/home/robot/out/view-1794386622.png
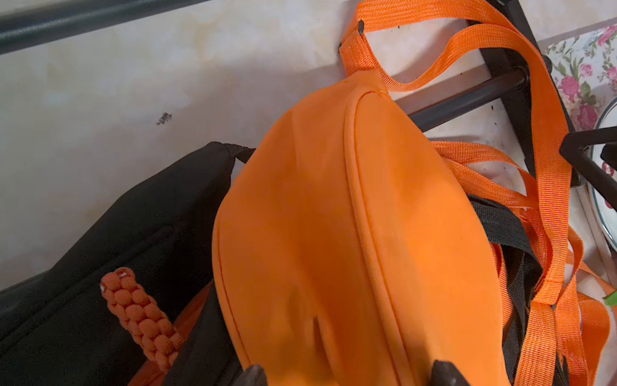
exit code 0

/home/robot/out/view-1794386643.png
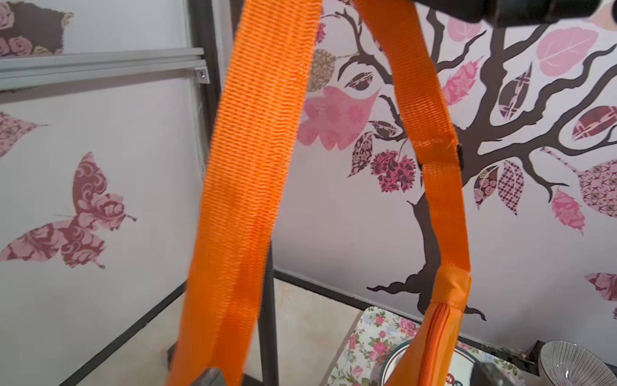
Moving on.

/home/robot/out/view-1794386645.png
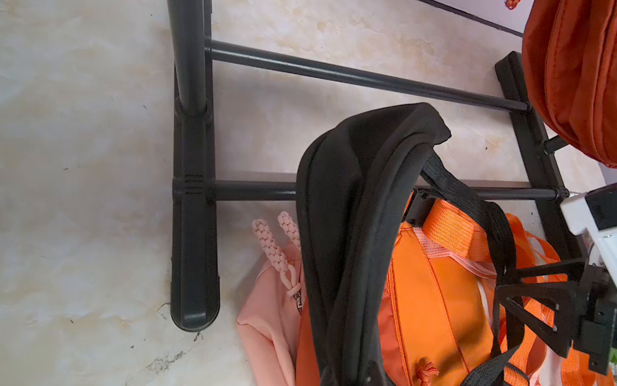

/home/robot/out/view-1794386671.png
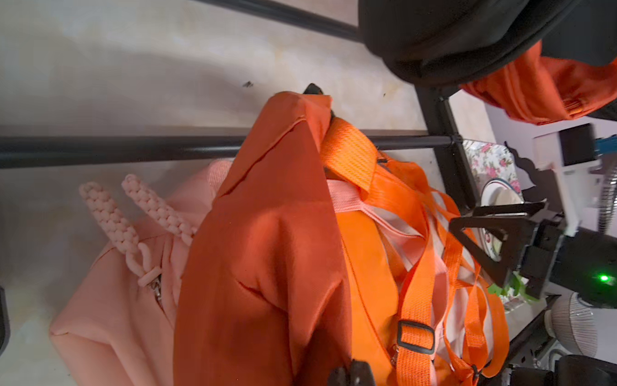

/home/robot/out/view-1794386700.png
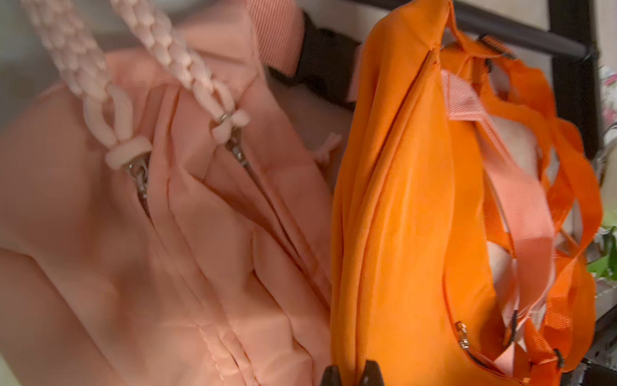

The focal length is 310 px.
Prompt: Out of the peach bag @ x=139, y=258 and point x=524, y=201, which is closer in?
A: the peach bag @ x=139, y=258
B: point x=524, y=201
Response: A

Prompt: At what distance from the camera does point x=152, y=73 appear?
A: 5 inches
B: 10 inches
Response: A

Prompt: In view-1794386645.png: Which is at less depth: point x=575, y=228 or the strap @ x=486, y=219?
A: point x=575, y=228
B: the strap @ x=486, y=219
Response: A

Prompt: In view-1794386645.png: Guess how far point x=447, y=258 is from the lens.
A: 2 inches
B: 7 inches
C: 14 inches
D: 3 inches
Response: C

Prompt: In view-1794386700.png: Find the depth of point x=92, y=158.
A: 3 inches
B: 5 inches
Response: B

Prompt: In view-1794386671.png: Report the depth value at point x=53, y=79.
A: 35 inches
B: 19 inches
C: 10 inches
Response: C

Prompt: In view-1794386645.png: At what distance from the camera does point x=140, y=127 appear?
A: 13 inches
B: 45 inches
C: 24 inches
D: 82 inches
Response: A

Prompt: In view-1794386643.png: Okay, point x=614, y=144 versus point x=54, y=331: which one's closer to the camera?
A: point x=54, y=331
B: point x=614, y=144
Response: B

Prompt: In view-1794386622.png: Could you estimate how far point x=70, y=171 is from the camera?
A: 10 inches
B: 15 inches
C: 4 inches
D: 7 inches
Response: A

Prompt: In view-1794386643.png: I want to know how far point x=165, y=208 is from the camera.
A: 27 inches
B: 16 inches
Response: A

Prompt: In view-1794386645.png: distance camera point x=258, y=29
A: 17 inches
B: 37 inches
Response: A

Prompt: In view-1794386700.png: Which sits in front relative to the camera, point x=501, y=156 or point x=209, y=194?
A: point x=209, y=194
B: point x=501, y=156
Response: A

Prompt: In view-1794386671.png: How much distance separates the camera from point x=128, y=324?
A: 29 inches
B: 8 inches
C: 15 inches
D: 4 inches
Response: B

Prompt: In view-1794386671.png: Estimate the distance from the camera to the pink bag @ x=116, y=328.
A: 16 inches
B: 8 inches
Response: B

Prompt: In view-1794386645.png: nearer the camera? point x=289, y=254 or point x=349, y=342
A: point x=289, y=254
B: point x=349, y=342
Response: B

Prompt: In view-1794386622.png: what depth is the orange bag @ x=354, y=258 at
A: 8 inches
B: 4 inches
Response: B

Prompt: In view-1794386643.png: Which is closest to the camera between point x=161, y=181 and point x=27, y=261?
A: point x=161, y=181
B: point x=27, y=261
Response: B

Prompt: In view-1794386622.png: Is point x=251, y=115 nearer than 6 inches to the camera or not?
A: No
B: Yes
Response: A

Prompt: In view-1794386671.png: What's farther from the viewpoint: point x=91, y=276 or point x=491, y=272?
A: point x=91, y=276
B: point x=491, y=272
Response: B

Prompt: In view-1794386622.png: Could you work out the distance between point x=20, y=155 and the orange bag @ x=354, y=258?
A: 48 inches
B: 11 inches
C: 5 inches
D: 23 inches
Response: B

